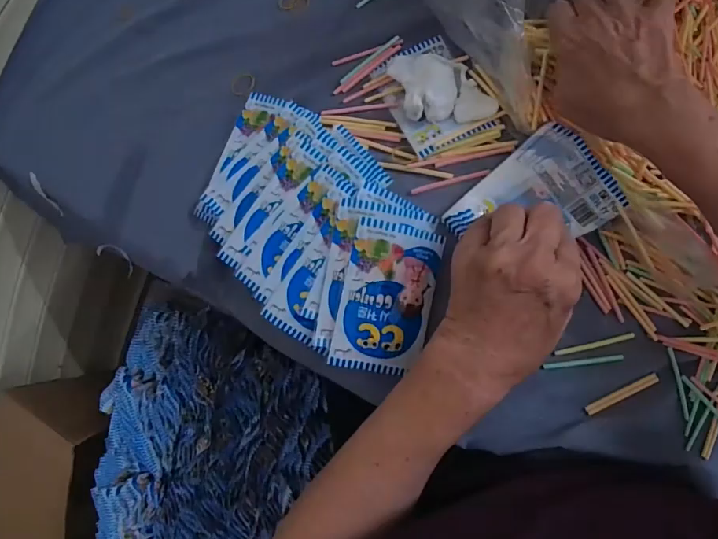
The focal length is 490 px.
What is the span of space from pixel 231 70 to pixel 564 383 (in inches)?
15.31

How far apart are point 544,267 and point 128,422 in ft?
1.87

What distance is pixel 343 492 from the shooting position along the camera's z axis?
29.8 centimetres

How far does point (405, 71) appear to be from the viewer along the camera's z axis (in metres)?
0.37

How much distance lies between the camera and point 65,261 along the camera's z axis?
788 millimetres

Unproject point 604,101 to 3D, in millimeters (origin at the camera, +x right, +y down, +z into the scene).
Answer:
(147, -113, 268)

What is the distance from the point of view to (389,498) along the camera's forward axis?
28.3cm

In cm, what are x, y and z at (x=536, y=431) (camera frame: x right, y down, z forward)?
(12.5, 11.6, 31.6)

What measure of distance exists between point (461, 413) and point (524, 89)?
23.7 centimetres

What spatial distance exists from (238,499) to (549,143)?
20.73 inches

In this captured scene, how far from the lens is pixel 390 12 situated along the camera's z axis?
1.291 feet

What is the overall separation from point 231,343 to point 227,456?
142mm

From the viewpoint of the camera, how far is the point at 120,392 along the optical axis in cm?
59.0

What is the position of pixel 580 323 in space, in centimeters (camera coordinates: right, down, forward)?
(16.1, 3.7, 32.6)

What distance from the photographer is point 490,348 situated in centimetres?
26.8

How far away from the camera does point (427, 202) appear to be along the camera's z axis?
363mm

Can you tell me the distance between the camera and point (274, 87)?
1.322 feet
